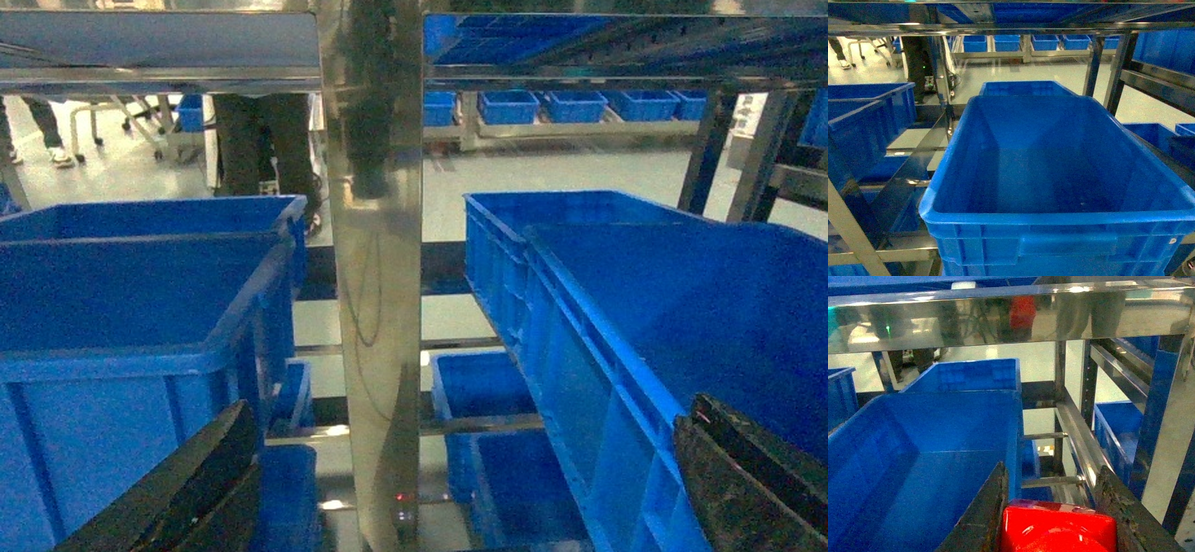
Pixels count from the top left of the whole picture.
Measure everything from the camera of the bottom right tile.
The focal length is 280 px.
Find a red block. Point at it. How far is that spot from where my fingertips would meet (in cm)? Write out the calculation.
Where the fingertips would meet: at (1052, 455), depth ≈ 10.1 cm
Red block: at (1054, 534), depth ≈ 7.0 cm
Ahead = object depth − fingertip depth = 7.0 − 10.1 = -3.1 cm
Right of the fingertips ≈ -0.2 cm
Down from the fingertips ≈ 1.3 cm
Straight-line distance = √(ahead² + right² + down²) = √((-3.1)² + (-0.2)² + 1.3²) = 3.4 cm
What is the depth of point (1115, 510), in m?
0.075
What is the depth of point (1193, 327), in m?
0.217
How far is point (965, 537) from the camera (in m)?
0.064
